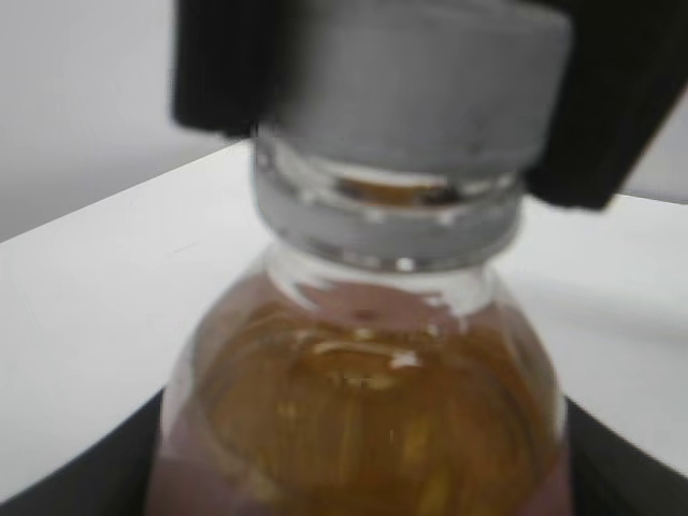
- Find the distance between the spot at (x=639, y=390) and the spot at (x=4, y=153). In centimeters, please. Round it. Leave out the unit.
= 52
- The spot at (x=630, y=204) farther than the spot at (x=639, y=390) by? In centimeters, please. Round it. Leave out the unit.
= 23
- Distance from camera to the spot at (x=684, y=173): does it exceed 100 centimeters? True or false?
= false
